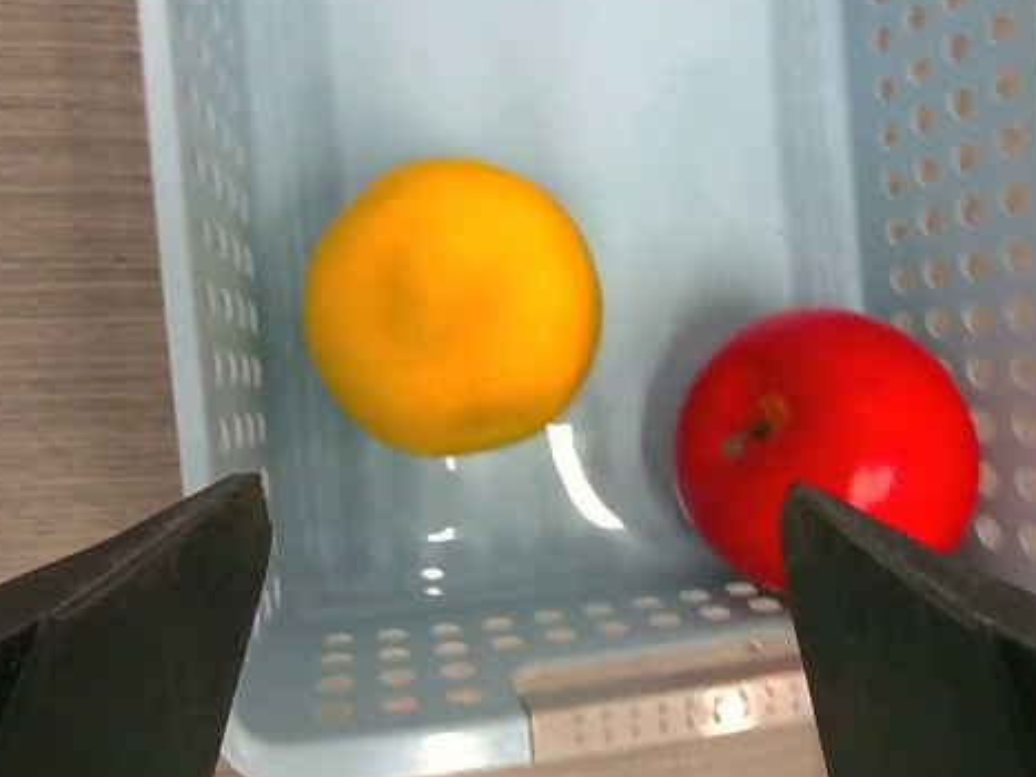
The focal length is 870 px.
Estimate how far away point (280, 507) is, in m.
0.251
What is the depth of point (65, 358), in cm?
24.5
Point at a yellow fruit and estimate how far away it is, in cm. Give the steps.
Location: (453, 283)
Edge pixels: (305, 307), (600, 307)
Size in pixels = 600 - 305 = 295 px
Physical size ≈ 7.2 cm
Depth = focal length · physical size / size in pixels = 870 · 7.2 / 295 = 21.2 cm
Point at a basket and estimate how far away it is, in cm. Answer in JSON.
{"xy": [784, 74], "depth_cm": 28.3}
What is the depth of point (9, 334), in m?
0.242
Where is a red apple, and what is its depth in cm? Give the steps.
Location: (828, 400)
Edge pixels: (677, 477), (966, 407)
Size in pixels = √((966 - 677)² + (477 - 407)²) = 297 px
Physical size ≈ 7.7 cm
Depth = focal length · physical size / size in pixels = 870 · 7.7 / 297 = 22.6 cm
